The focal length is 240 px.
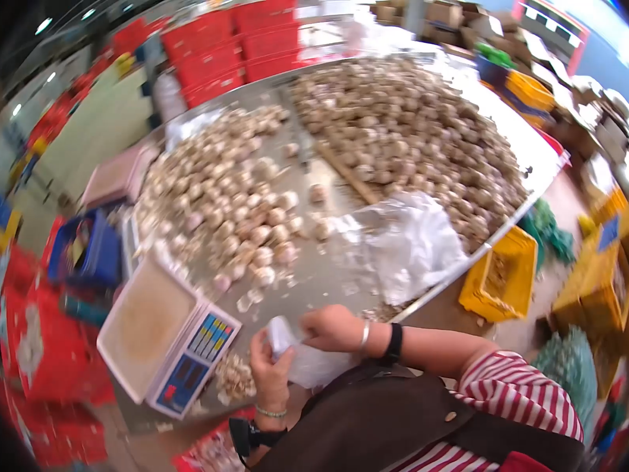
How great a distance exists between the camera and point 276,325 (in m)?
0.373

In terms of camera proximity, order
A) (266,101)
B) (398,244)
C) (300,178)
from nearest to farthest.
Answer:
(398,244) < (300,178) < (266,101)

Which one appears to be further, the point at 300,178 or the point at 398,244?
the point at 300,178

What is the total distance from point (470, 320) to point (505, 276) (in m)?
0.399

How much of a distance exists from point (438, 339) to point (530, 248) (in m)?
1.391

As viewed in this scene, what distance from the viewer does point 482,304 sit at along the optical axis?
3.374 ft

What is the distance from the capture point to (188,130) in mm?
867

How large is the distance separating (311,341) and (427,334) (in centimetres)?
19.2

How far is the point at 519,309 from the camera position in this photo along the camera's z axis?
0.911 metres

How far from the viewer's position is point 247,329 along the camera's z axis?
546 millimetres

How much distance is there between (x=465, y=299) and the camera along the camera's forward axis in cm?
114.5

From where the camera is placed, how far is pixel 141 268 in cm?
48.5

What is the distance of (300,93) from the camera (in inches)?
35.59

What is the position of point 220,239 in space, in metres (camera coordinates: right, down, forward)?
(-0.262, 0.009, 0.636)

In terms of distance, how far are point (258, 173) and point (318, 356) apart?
1.955ft

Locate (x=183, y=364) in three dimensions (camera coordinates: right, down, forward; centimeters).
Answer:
(-30.6, 29.4, 43.9)

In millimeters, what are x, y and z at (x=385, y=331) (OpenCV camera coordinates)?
(113, 154, 354)

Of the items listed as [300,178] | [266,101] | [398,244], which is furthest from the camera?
[266,101]

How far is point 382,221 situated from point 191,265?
56.4 cm

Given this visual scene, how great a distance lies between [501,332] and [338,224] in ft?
4.421

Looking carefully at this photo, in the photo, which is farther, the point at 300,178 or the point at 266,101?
the point at 266,101

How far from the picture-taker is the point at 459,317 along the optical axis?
1158 millimetres
